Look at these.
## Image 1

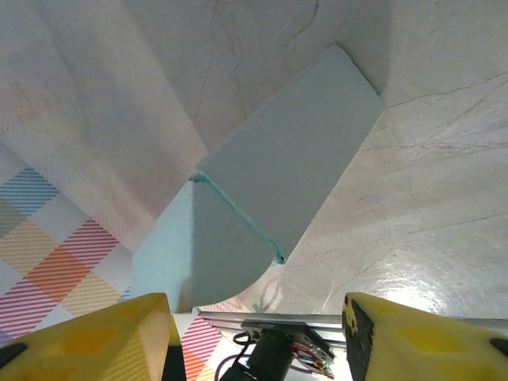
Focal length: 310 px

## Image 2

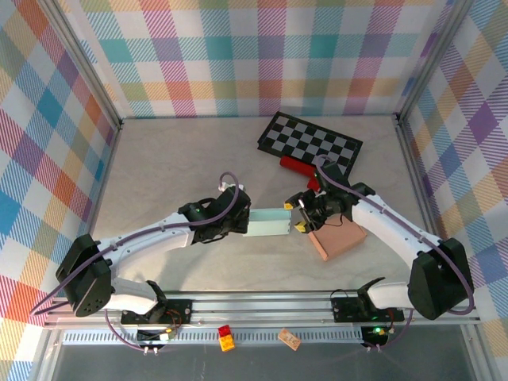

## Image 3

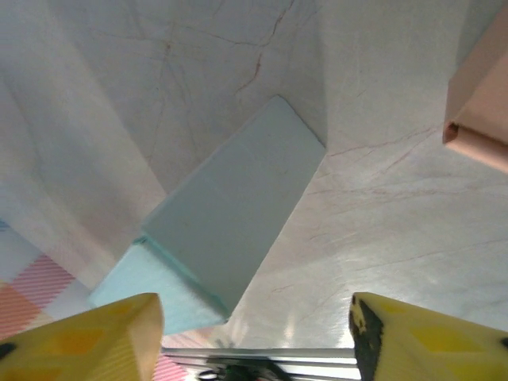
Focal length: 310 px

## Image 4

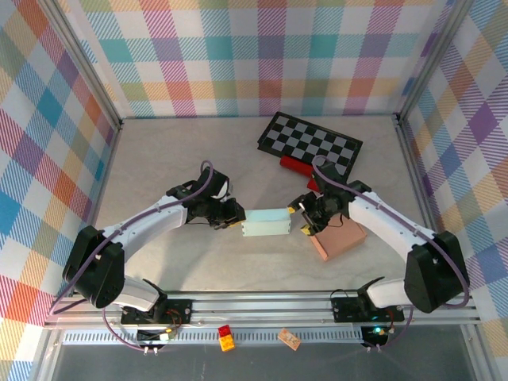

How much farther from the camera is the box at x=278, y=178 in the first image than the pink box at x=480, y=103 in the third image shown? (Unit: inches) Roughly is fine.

1

